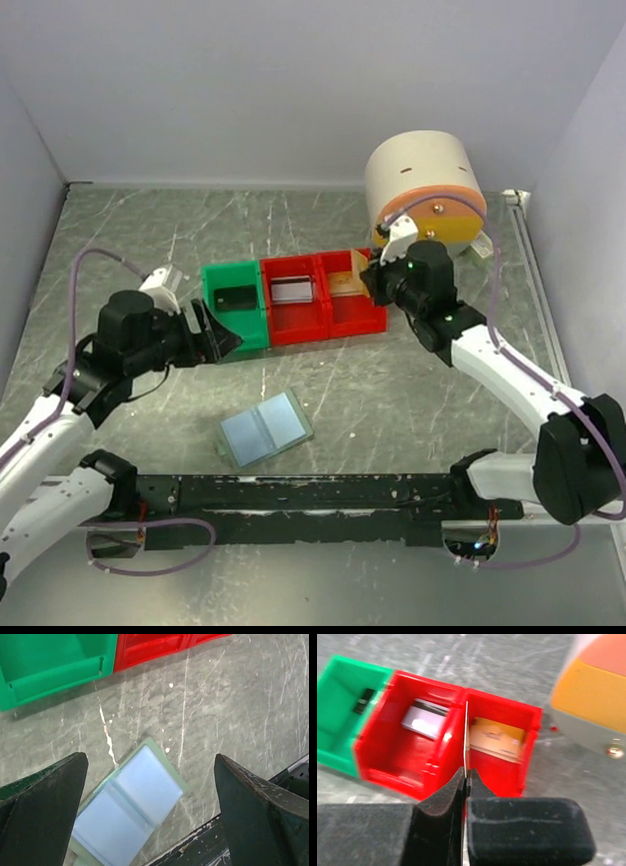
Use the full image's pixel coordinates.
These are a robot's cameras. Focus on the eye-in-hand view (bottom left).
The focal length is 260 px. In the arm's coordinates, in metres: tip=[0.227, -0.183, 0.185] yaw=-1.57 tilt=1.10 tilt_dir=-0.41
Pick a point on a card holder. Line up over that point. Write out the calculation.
Card holder: pixel (128, 809)
Where the gripper would land: (67, 755)
Error right in the image ≈ 0.074 m
Error up in the image ≈ -0.068 m
Image right, in the arm's axes = (cos(yaw), sin(yaw)) = (cos(-1.57), sin(-1.57)) = (0.001, -1.000)
Image up, in the arm's axes = (-sin(yaw), cos(yaw)) = (1.000, 0.001)
Move = error right × image right + error up × image up = 0.074 × (0.001, -1.000) + (-0.068) × (1.000, 0.001) = (-0.068, -0.074) m
Target = tip + move = (0.227, -0.183) + (-0.068, -0.074) = (0.159, -0.257) m
Length of the move = √((-0.068)² + (-0.074)²) = 0.100 m
Lined up to begin with (within 0.02 m)? 0.100 ≥ 0.02, so no
